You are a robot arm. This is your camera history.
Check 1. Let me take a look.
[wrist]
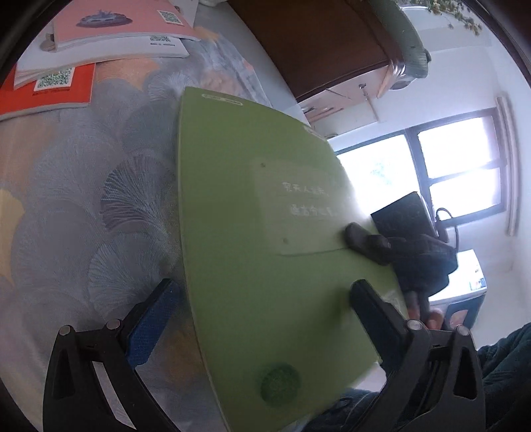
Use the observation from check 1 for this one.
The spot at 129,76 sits 4.4 inches from the camera.
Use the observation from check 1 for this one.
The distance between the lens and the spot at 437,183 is 50.0 inches.
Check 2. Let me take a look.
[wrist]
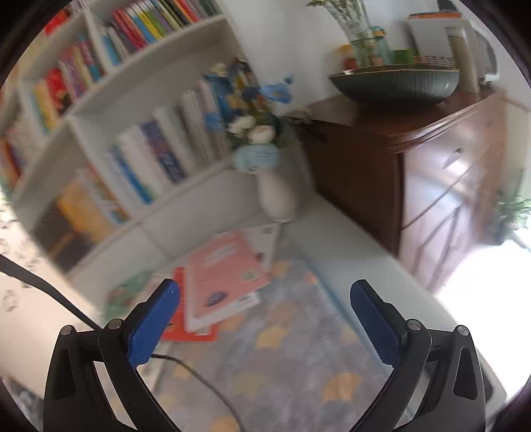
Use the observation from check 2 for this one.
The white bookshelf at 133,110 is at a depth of 19.4 inches.
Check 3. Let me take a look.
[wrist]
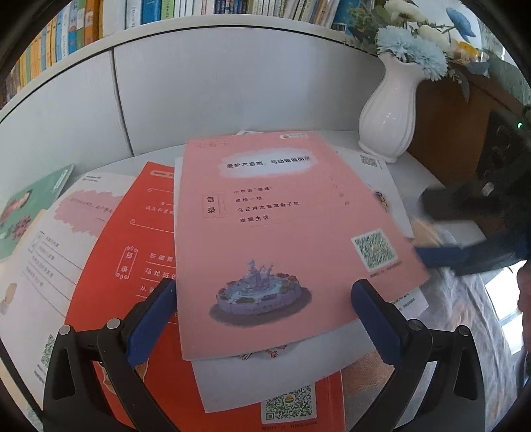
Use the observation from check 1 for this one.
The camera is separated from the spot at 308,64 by 12.0 inches.
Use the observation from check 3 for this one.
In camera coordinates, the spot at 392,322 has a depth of 2.5 inches.
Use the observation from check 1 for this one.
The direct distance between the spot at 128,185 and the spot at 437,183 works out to 78.7 inches.
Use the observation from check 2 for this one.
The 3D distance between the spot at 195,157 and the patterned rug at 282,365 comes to 21.0 inches.
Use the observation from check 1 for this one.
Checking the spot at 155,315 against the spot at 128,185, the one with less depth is the spot at 155,315.
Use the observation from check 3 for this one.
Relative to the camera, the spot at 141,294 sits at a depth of 3.8 inches.
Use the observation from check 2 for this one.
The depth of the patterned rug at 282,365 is 10.4 inches.
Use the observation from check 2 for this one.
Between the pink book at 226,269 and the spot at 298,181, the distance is 12.4 inches.
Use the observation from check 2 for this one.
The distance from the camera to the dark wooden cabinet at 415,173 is 9.6 inches.
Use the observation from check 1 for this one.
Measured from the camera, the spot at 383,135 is 51.5 inches away.
